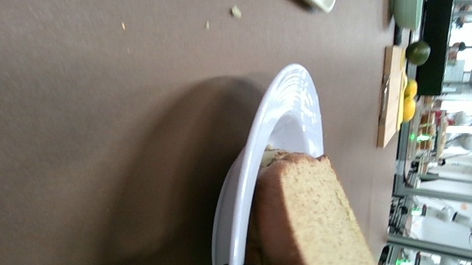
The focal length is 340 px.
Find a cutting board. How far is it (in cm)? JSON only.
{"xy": [394, 59], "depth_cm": 81.5}
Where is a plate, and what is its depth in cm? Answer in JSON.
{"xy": [287, 121], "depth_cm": 22.3}
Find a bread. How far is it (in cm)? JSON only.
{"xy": [317, 254], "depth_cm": 16.2}
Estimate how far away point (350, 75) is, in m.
0.496
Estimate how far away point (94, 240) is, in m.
0.137
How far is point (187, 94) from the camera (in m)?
0.178
